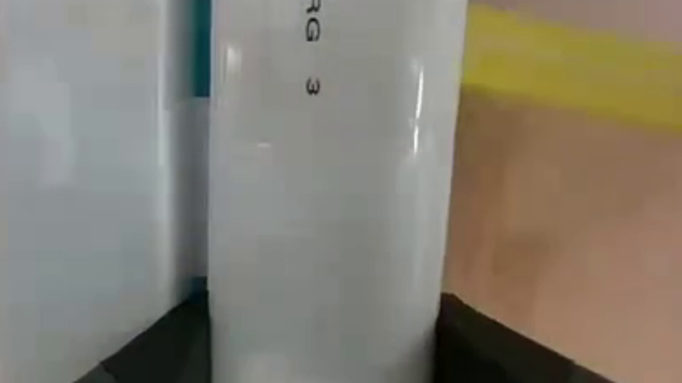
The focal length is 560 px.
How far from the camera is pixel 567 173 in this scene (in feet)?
0.498

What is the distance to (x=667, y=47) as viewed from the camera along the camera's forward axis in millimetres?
147

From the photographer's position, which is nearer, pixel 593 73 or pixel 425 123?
pixel 425 123

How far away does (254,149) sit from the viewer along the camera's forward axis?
0.305ft

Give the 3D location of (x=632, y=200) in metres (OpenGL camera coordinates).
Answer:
(0.075, -0.003, -0.154)

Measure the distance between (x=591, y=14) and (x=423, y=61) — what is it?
75mm

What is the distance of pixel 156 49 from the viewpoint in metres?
0.093

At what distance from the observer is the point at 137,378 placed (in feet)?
0.218

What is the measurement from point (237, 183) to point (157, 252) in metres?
0.020

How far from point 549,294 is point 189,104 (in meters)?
0.112

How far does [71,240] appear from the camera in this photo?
95 mm

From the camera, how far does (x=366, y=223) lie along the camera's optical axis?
0.310 feet

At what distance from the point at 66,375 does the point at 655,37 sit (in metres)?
0.154

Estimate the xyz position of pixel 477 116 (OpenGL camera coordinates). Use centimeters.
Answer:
(3.4, 1.9, -14.9)

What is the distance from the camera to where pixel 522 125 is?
149 millimetres

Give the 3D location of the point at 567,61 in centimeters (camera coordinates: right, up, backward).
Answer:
(5.5, 3.2, -14.7)

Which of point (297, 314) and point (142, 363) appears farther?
point (297, 314)

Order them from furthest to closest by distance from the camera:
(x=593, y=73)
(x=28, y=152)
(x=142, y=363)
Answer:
1. (x=593, y=73)
2. (x=28, y=152)
3. (x=142, y=363)

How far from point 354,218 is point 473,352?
0.028 metres

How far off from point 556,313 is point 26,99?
0.461 feet

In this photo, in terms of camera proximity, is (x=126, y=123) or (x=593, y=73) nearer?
(x=126, y=123)

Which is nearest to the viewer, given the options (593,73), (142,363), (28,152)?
(142,363)

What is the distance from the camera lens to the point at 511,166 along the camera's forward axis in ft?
0.496
